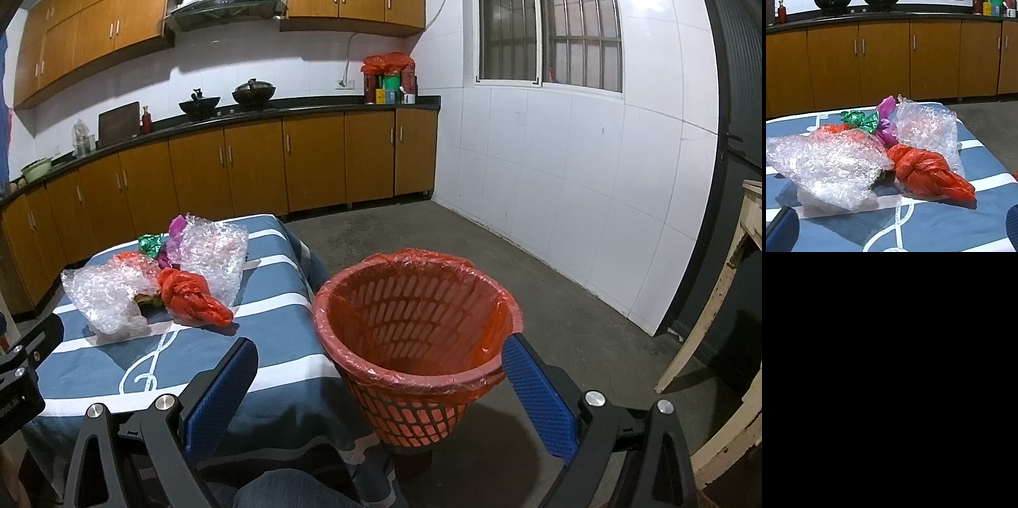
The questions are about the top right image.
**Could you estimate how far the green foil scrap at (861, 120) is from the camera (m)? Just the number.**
0.450

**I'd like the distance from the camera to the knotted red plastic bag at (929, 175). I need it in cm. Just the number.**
35.3

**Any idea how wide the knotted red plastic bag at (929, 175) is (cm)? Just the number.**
6.9

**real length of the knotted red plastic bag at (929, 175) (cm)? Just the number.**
11.4

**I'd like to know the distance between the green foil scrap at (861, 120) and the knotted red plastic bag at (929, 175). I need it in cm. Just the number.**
17.3

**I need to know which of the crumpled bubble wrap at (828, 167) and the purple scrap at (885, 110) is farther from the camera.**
purple scrap

